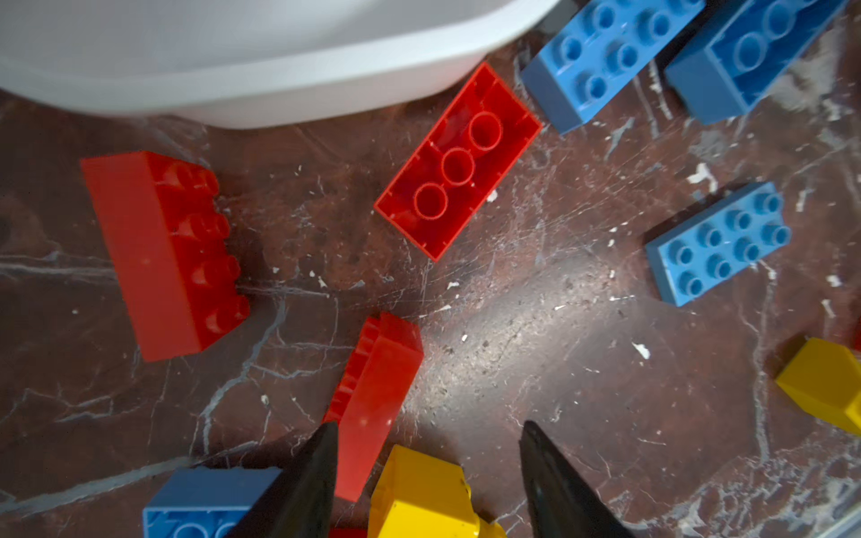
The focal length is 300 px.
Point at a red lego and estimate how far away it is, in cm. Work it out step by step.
Location: (485, 129)
Edges: (403, 233), (513, 94)
Apparent size = sqrt((513 - 403)^2 + (233 - 94)^2) = 177 px
Physical size ≈ 6.4 cm
Depth = focal length * physical size / apparent size = 300 * 6.4 / 177 = 10.8 cm
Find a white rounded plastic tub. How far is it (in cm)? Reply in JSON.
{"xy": [261, 79], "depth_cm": 6.5}
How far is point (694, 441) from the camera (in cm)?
17.3
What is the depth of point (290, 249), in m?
0.133
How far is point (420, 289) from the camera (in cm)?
14.2
